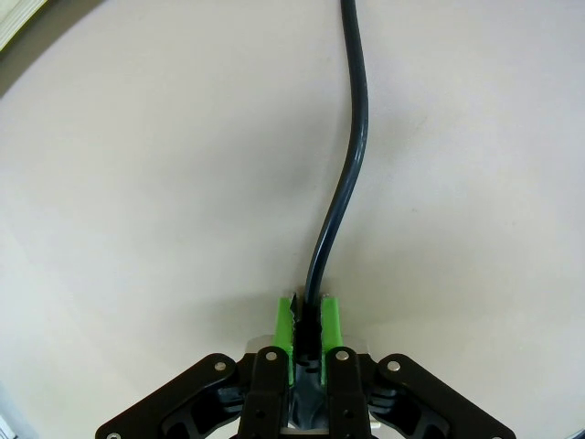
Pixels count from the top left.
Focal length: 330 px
In this photo, of the spot at (347, 374) and the spot at (155, 207), the more distant one is the spot at (155, 207).
The spot at (228, 329) appears at a camera distance of 17.0cm.
Given the spot at (271, 164) and the spot at (146, 291), the farther one from the lens is the spot at (146, 291).
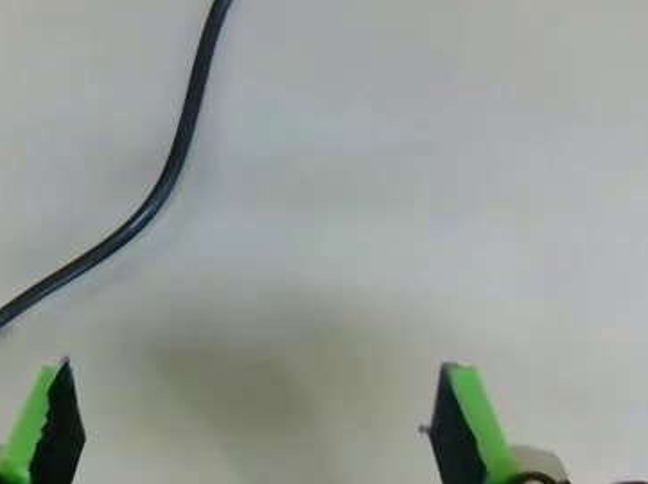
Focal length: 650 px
The spot at (573, 199) appears at a camera distance of 25.6cm.
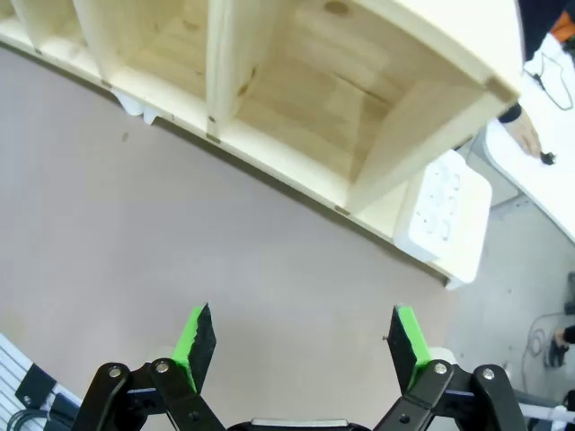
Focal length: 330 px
The spot at (327, 373) appears at a camera distance of 41.8cm.
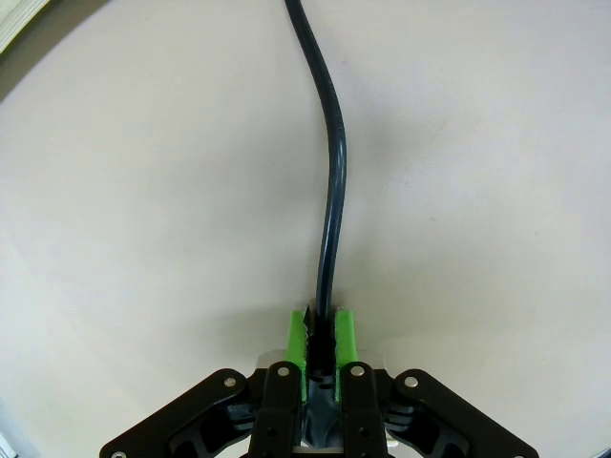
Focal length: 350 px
The spot at (562, 43) appears at a camera distance of 11.0cm.
